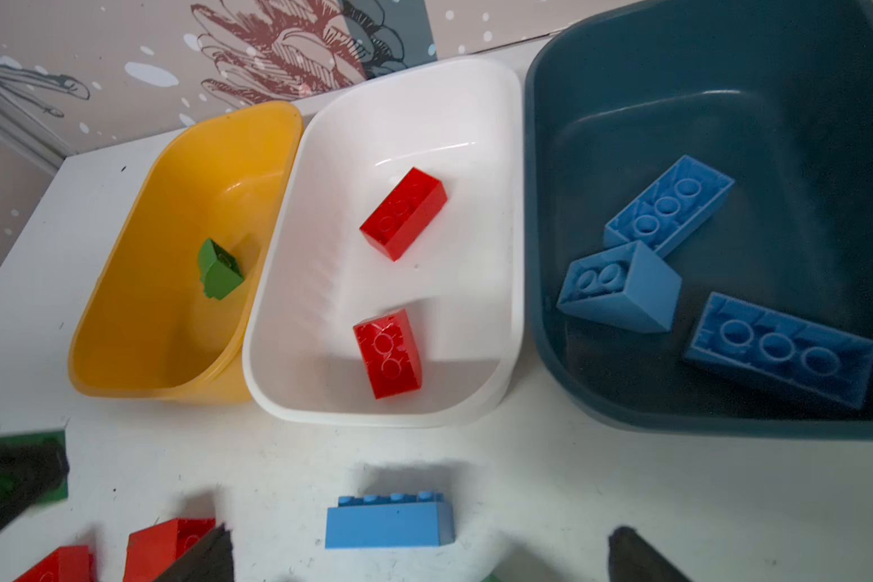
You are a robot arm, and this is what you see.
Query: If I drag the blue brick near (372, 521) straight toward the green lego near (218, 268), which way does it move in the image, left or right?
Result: left
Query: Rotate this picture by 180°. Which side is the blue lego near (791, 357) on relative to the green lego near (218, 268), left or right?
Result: left
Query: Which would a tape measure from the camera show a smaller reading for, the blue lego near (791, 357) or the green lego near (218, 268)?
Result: the blue lego
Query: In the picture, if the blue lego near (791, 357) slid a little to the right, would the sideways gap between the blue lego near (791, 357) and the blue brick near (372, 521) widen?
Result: yes
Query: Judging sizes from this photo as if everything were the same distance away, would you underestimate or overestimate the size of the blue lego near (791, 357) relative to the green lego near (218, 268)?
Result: overestimate
